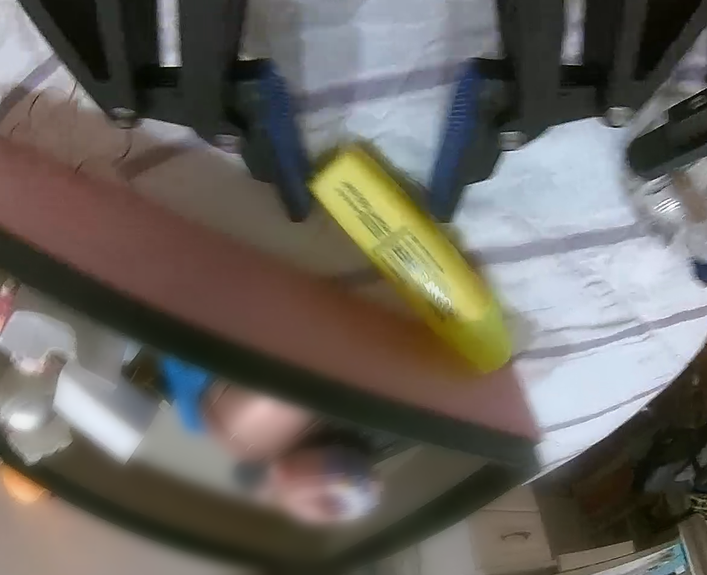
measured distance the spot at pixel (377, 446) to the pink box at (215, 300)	11 cm
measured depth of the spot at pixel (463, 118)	8 cm
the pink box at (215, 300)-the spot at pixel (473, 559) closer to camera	the pink box at (215, 300)
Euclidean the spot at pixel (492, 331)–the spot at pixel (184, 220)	11 cm
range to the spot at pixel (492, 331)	13 cm
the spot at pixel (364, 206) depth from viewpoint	11 cm
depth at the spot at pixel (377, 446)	17 cm
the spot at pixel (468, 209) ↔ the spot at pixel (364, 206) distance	4 cm
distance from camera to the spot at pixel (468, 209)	12 cm
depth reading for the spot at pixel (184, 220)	12 cm
